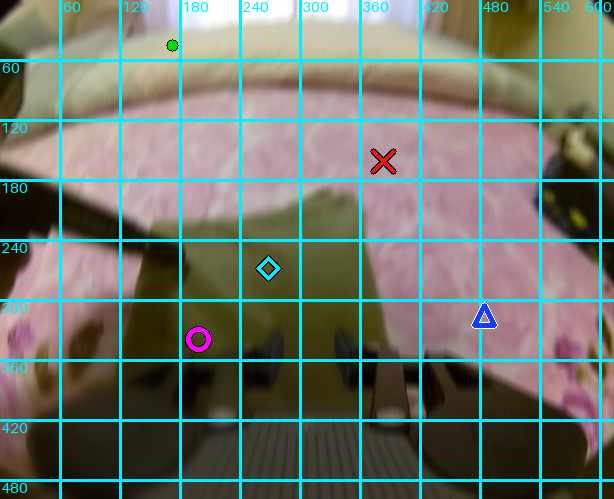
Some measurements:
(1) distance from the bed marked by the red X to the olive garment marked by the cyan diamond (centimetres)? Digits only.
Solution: 25.5
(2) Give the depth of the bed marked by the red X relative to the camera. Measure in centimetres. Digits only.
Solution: 36.8
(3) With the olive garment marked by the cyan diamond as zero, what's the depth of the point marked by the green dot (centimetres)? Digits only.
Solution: 33.4
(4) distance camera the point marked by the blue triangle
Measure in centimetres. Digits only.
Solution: 22.9
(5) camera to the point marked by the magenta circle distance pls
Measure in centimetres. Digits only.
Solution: 17.5
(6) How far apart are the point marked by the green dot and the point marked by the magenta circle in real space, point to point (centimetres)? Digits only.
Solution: 80.5
